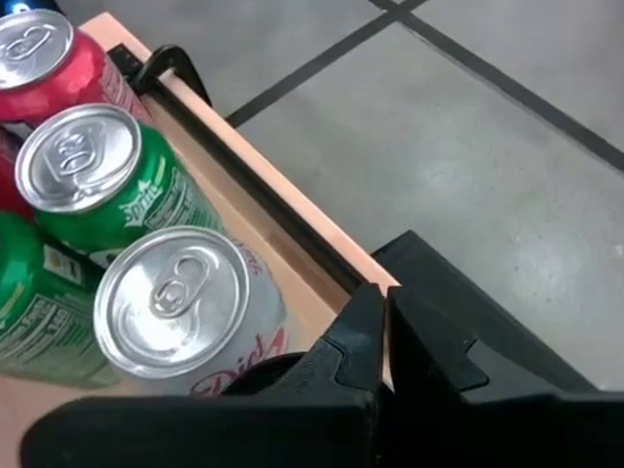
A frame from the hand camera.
Compared with the red can @ (x=40, y=70), is the silver can @ (x=189, y=308) down or up in the picture?
A) up
B) down
=> B) down
Does the silver can @ (x=189, y=308) come in wider than 6 inches?
A) No
B) Yes
=> A) No
For moving the silver-topped can @ (x=105, y=183) to the red can @ (x=40, y=70), state the direction in the image: up or down.
A) up
B) down
=> A) up
